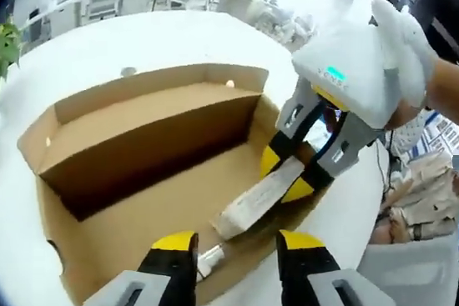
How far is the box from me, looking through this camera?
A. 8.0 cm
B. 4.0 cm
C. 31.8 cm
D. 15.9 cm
D.
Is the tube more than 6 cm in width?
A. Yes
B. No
B.
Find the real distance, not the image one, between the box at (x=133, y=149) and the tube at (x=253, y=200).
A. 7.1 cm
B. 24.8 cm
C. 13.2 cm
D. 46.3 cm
C.
